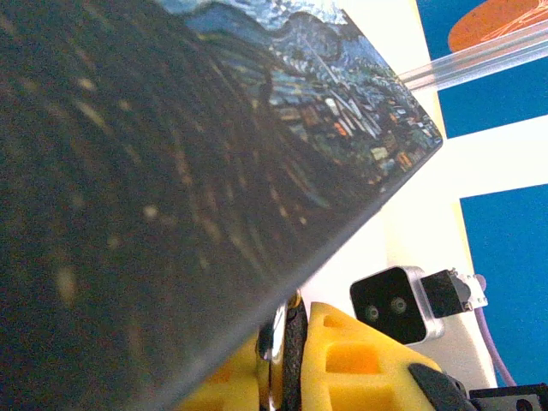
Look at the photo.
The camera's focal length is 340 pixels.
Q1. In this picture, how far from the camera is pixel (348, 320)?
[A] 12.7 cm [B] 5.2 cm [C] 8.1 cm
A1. C

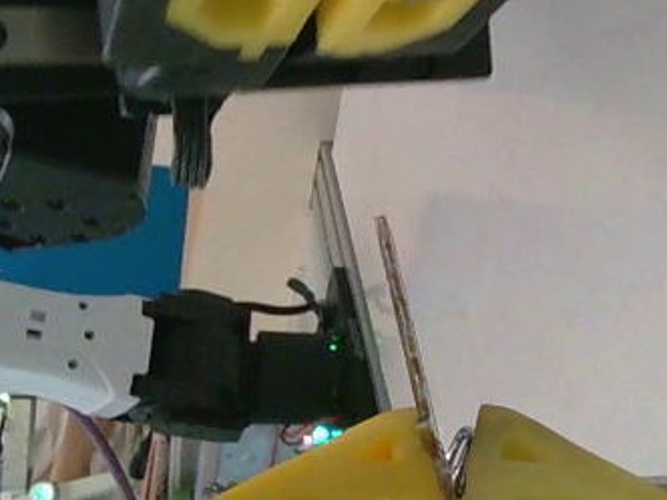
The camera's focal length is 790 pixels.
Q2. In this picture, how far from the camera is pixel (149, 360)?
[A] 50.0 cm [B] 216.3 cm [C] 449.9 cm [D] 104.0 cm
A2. A

